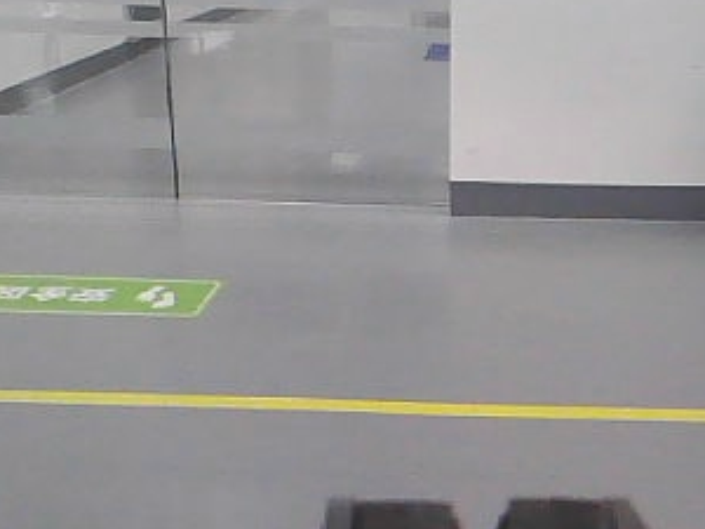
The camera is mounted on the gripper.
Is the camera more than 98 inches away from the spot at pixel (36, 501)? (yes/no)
no
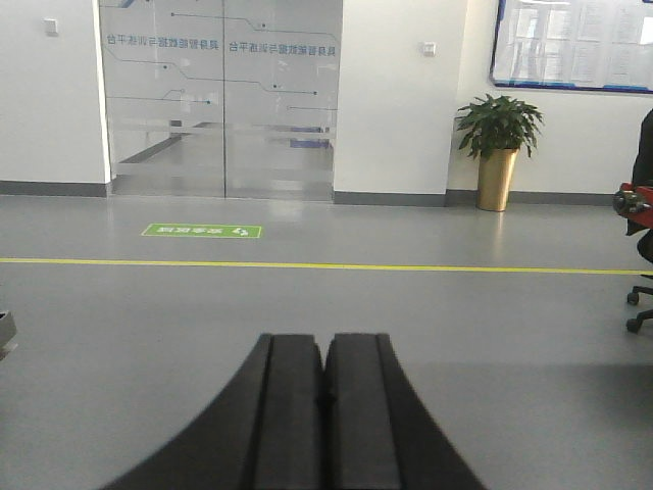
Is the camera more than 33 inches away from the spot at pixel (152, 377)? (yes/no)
yes
